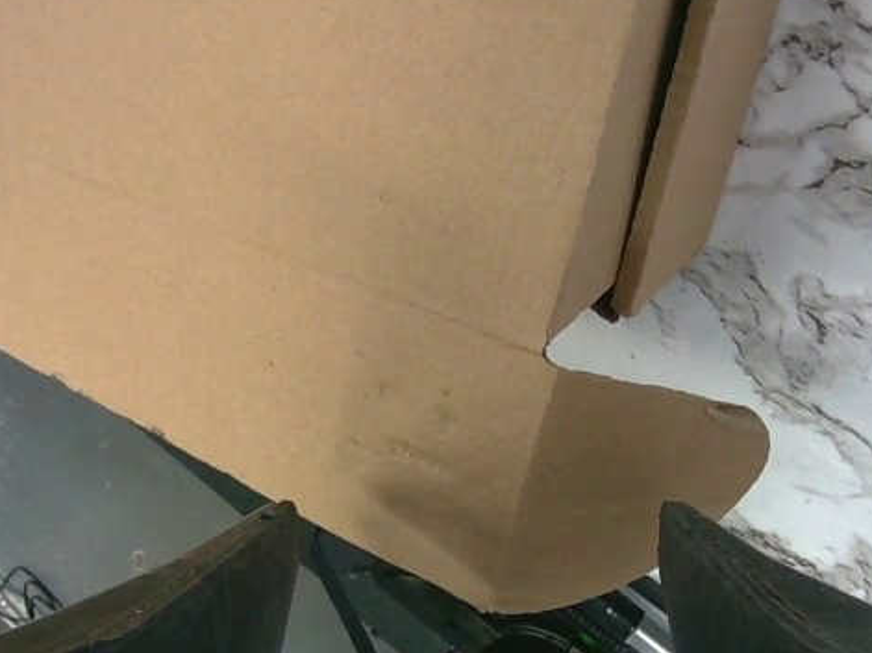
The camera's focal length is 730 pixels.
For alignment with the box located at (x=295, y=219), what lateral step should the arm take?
left 3.3 centimetres
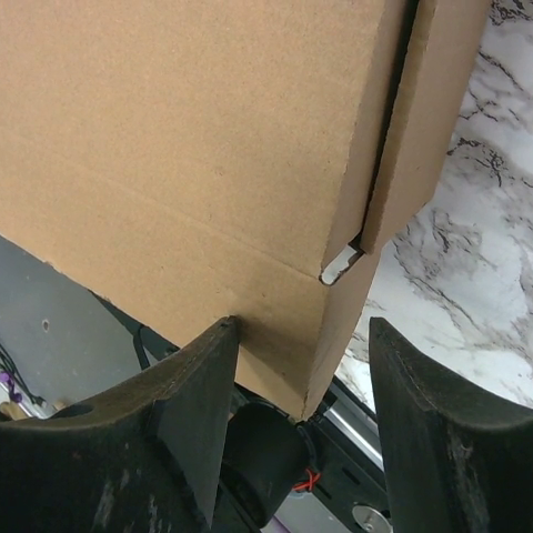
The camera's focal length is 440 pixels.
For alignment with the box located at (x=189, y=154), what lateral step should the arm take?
left 3.4 centimetres
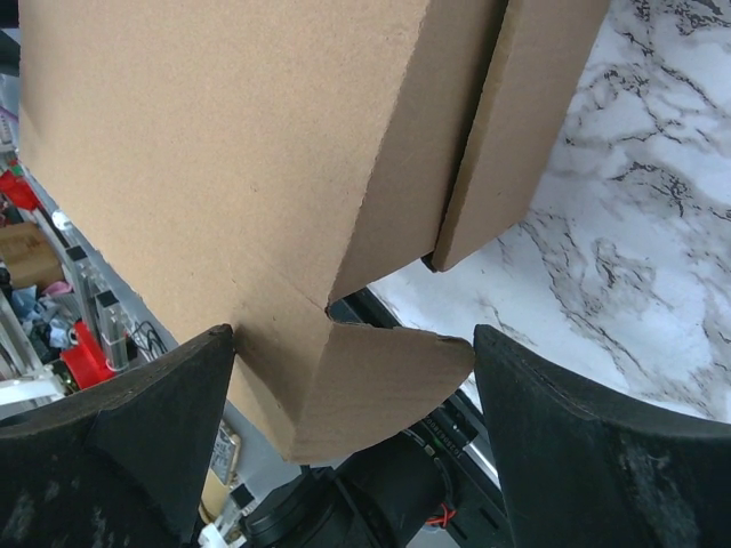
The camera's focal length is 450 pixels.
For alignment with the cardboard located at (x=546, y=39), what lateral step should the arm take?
right 5.3 centimetres
